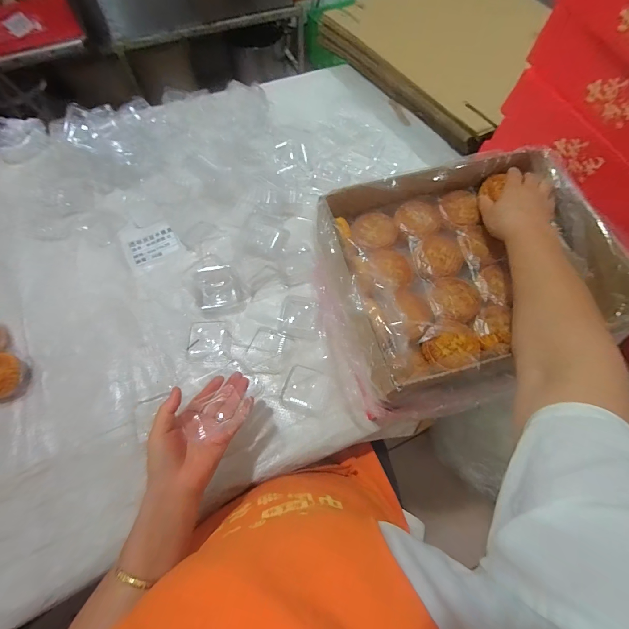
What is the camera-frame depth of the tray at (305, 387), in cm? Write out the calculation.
Edge pixels: (284, 382), (330, 398)
Actual size parallel to the image plane ~ 8.3 cm
Apparent size = sqrt((330 - 284)**2 + (398 - 382)**2) = 49 px
Focal length ~ 310 px
Depth = focal length * actual size / apparent size = 310 * 8.3 / 49 = 52.5 cm
